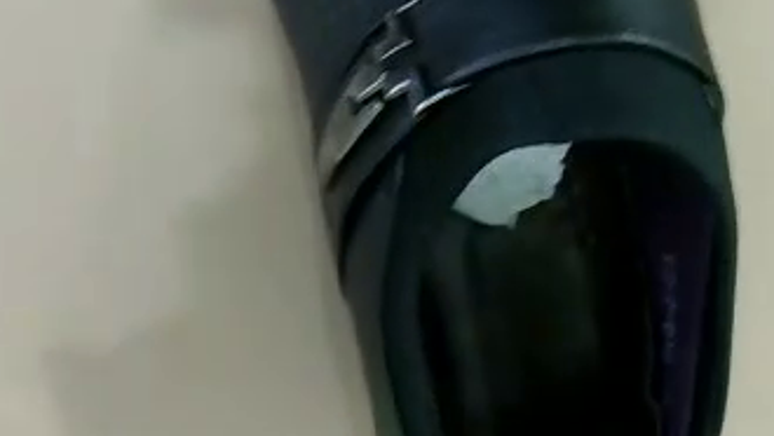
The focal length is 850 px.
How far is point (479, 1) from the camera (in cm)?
14.4
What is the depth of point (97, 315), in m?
0.23
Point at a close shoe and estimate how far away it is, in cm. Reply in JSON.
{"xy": [486, 5], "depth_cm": 14.3}
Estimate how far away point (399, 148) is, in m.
0.15
